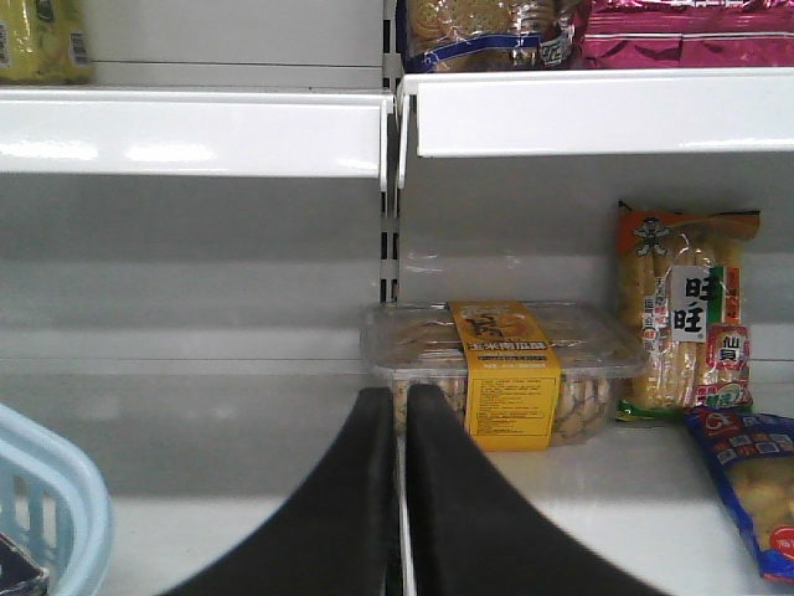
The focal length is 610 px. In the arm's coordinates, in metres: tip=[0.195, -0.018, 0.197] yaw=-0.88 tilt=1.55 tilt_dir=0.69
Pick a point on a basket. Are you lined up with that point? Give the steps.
Basket: pixel (70, 514)
Where the gripper would land if lowered straight down: below the picture
Error right in the picture: about -0.139 m
Error up in the picture: about 0.108 m
Picture right, in the arm's axes = (cos(yaw), sin(yaw)) = (cos(-0.88), sin(-0.88)) = (0.637, -0.771)
Picture up, in the arm's axes = (-sin(yaw), cos(yaw)) = (0.771, 0.637)
Move = error right * picture right + error up * picture up = -0.139 * (0.637, -0.771) + 0.108 * (0.771, 0.637) = (-0.005, 0.176) m
Target = tip + move = (0.195, -0.018) + (-0.005, 0.176) = (0.190, 0.158) m
Length of the move = sqrt((-0.005)^2 + 0.176^2) = 0.176 m
Lined up (within 0.02 m)? 0.176 >= 0.02, so no
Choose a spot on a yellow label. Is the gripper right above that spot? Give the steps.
Yellow label: pixel (514, 366)
Where the gripper would land if lowered straight down: below the picture
Error right in the picture: about 0.096 m
Error up in the picture: about 0.324 m
Picture right, in the arm's axes = (cos(yaw), sin(yaw)) = (cos(-0.88), sin(-0.88)) = (0.637, -0.771)
Picture up, in the arm's axes = (-sin(yaw), cos(yaw)) = (0.771, 0.637)
Move = error right * picture right + error up * picture up = 0.096 * (0.637, -0.771) + 0.324 * (0.771, 0.637) = (0.311, 0.132) m
Target = tip + move = (0.195, -0.018) + (0.311, 0.132) = (0.506, 0.114) m
Length of the move = sqrt(0.311^2 + 0.132^2) = 0.338 m
Lined up (within 0.02 m)? 0.338 >= 0.02, so no
